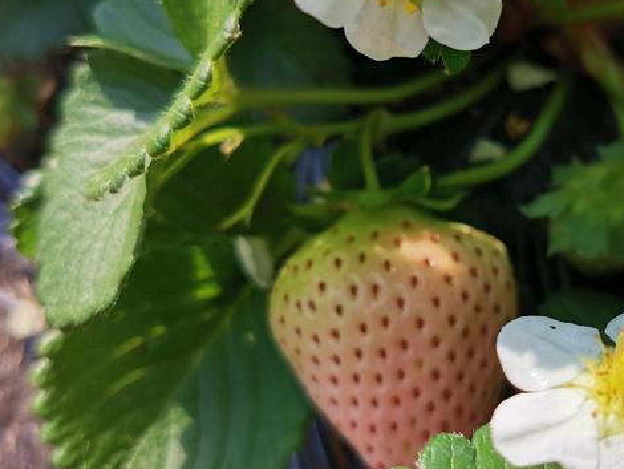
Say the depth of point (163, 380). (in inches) 9.1in
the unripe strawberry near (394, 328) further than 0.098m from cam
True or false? true
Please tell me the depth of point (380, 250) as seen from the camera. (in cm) 21.1cm
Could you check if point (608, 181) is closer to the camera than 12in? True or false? true
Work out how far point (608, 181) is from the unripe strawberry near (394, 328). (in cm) 3.8cm
